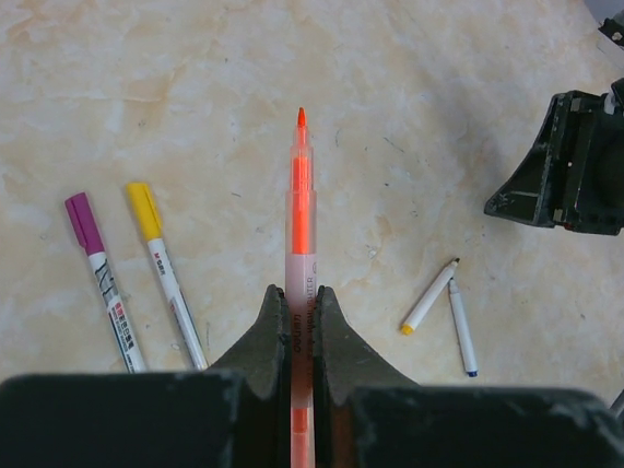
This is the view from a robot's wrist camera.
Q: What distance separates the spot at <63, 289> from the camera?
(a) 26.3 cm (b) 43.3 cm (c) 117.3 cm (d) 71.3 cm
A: a
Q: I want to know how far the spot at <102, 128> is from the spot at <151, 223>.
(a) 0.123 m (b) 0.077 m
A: b
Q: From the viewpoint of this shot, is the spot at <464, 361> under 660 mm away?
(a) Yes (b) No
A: a
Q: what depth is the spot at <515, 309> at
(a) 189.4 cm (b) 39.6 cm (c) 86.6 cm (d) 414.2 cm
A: b
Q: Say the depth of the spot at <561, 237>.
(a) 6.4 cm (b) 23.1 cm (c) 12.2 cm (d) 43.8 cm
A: d
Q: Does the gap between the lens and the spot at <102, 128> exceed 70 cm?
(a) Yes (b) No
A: b
